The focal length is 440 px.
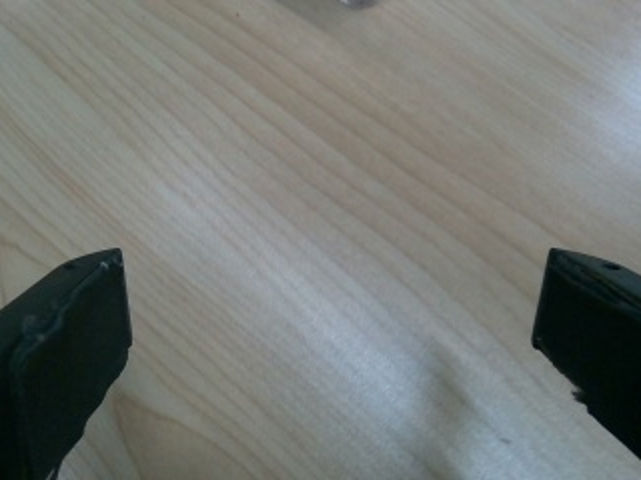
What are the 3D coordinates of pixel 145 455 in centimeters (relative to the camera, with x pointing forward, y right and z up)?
(11.4, -4.7, -5.8)

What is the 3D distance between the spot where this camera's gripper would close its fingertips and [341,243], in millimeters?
35

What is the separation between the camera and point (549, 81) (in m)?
0.19

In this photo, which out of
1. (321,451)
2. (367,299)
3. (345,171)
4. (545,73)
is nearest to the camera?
(321,451)

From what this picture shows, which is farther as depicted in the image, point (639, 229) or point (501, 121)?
point (501, 121)

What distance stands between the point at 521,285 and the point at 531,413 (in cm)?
3.9

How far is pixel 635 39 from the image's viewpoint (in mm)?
202

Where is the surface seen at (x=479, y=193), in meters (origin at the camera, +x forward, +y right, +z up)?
(0.159, 0.056, 0.017)

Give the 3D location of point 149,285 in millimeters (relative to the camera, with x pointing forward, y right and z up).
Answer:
(137, -55, -15)

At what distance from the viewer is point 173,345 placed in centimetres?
12.8

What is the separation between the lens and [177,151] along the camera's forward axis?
162 millimetres

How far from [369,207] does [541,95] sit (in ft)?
0.30

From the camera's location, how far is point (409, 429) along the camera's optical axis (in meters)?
0.12

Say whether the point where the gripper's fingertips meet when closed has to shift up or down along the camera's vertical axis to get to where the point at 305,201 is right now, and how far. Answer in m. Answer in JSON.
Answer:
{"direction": "up", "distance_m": 0.020}

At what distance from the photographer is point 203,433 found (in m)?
0.12

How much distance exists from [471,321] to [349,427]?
49 millimetres

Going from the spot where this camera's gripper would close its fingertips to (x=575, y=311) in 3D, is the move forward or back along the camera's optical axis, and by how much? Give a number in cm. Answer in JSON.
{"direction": "back", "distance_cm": 3.4}

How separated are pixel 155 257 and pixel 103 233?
0.02 m

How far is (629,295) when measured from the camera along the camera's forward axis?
0.07 m

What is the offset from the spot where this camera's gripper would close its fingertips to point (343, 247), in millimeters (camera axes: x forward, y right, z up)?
(34, 6, 4)

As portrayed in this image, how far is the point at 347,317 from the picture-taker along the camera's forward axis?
0.14m

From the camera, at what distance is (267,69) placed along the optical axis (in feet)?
0.60

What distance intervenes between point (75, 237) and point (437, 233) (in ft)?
0.41

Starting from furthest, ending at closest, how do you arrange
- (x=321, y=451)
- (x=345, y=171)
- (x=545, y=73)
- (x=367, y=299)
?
1. (x=545, y=73)
2. (x=345, y=171)
3. (x=367, y=299)
4. (x=321, y=451)

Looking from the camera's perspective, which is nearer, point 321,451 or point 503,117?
point 321,451

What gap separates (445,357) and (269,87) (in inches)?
4.88

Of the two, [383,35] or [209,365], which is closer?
[209,365]
